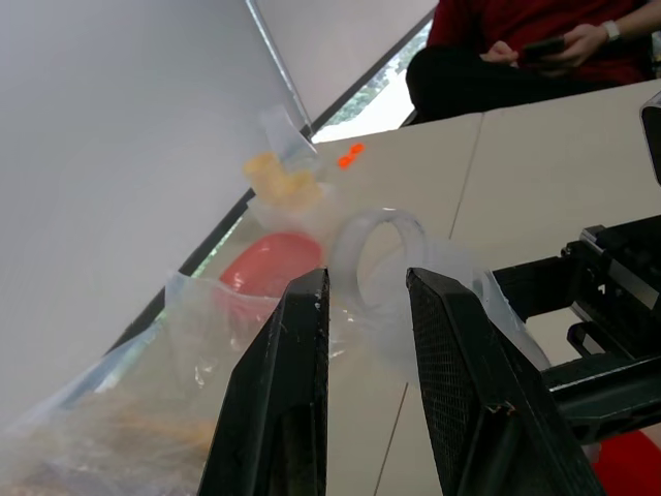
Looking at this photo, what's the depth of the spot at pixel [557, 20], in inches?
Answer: It's about 36.9 inches away.
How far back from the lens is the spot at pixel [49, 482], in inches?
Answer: The spot at pixel [49, 482] sits about 13.0 inches away.
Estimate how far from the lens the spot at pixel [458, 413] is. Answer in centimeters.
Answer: About 6.6 centimeters.
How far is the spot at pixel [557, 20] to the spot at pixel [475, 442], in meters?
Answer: They're about 1.162 meters apart.
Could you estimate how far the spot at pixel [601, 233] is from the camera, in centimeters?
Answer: 14.0 centimeters from the camera.
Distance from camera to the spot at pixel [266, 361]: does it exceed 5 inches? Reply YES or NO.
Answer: NO
